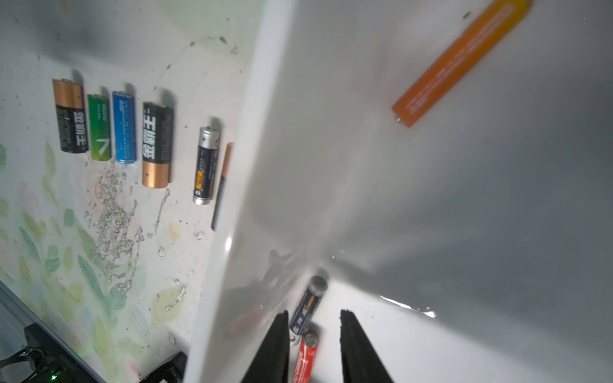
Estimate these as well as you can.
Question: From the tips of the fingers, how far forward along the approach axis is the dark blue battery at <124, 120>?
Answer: 9.1 centimetres.

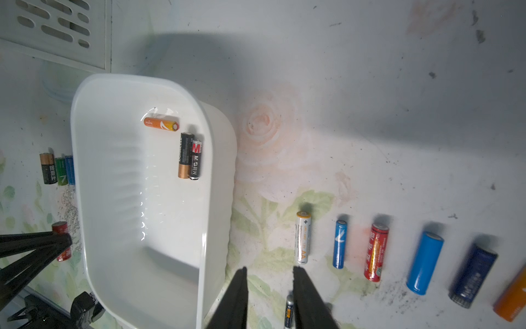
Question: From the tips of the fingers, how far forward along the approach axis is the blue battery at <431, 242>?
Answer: 4.6 centimetres.

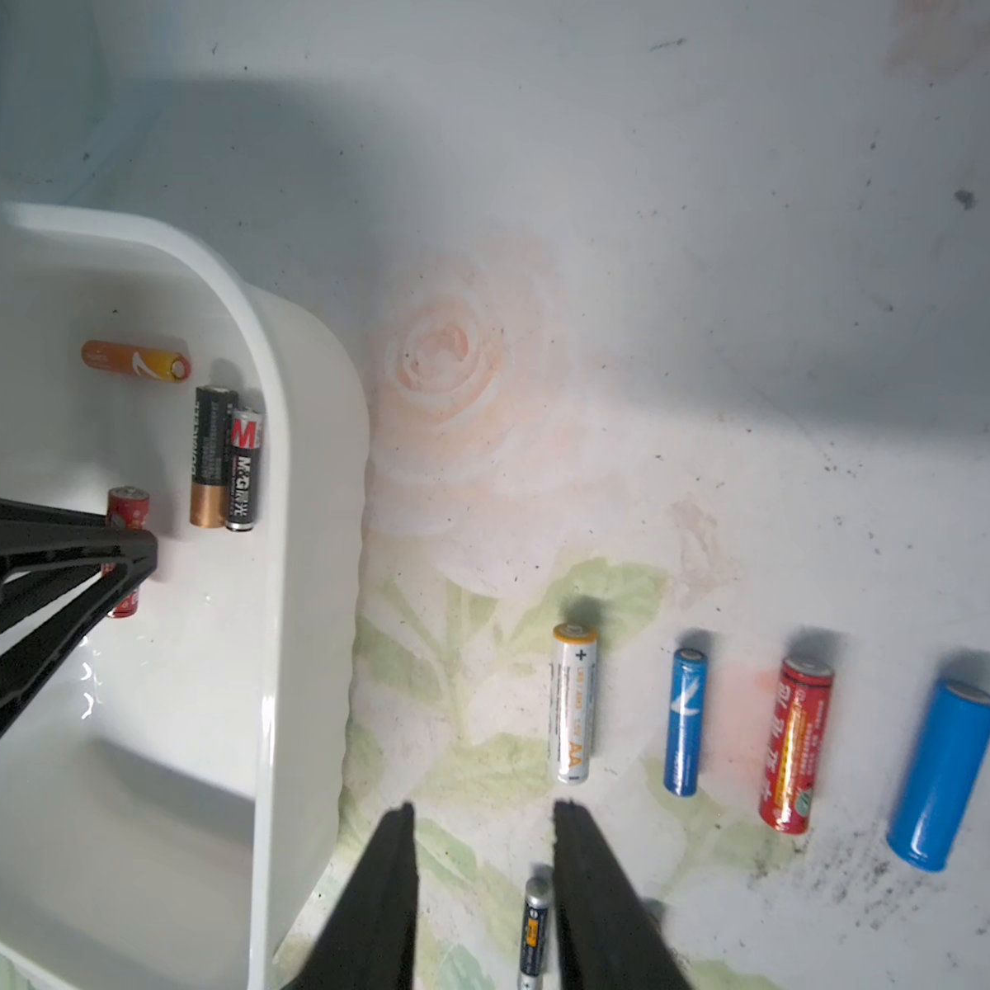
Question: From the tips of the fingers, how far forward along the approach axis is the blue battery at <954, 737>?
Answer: 4.6 centimetres.

